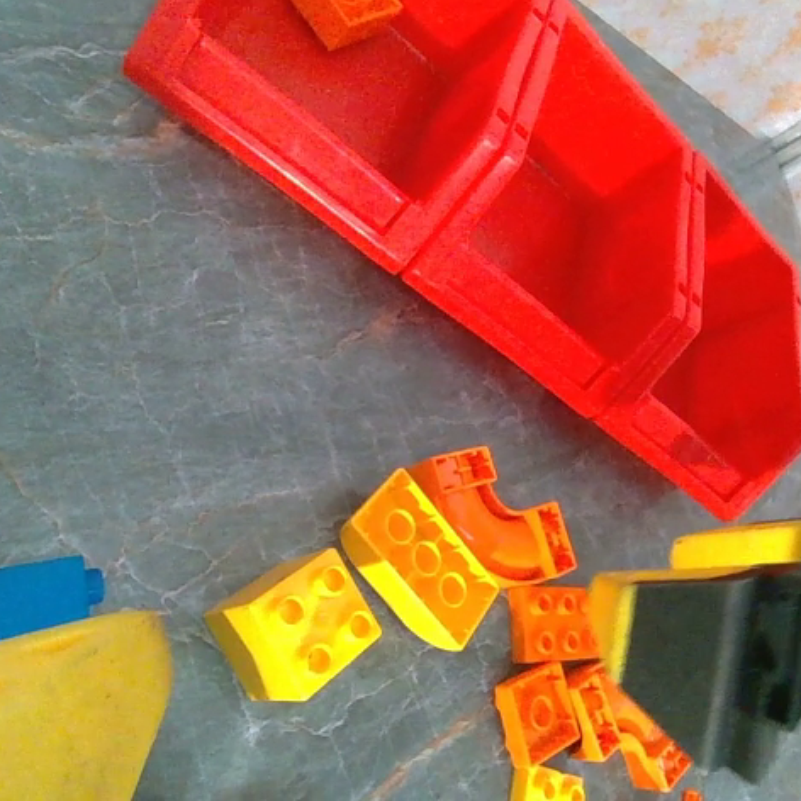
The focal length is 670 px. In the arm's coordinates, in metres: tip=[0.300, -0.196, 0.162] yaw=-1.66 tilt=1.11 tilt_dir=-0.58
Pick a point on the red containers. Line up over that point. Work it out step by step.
Red containers: at (627, 275)
Going straight down, the gripper lands at: (145, 682)
Offset right in the image ≈ 0.186 m
Offset up in the image ≈ 0.205 m
Image right, in the arm's axes = (cos(yaw), sin(yaw)) = (cos(-1.66), sin(-1.66)) = (-0.089, -0.996)
Image up, in the arm's axes = (-sin(yaw), cos(yaw)) = (0.996, -0.089)
Move = offset right * image right + offset up * image up = 0.186 * (-0.089, -0.996) + 0.205 * (0.996, -0.089) = (0.188, -0.204) m
Target = tip + move = (0.300, -0.196) + (0.188, -0.204) = (0.488, -0.400) m
Distance to move = sqrt(0.188^2 + (-0.204)^2) = 0.277 m
Lined up before the move (within 0.02 m)? 0.277 >= 0.02, so no
